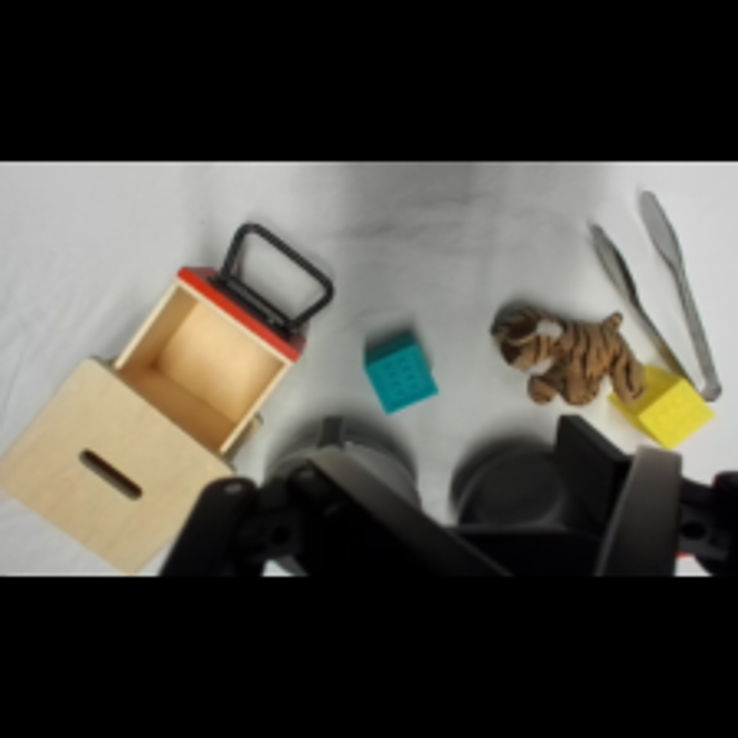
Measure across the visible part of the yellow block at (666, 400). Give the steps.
Real size ≈ 6.3 cm
Opposite edges: (639, 427), (686, 381)
Apparent size = √((686 - 639)² + (427 - 381)²) = 66 px
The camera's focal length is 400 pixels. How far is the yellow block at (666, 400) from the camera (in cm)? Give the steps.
Distance = focal length × real size / apparent size = 400 × 6.3 / 66 = 38.2 cm
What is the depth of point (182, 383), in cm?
42.6
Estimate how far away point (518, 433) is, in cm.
46.1
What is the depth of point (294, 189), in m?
0.379
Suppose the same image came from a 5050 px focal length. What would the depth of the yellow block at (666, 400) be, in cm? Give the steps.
Distance = focal length × real size / apparent size = 5050 × 6.3 / 66 = 482.0 cm
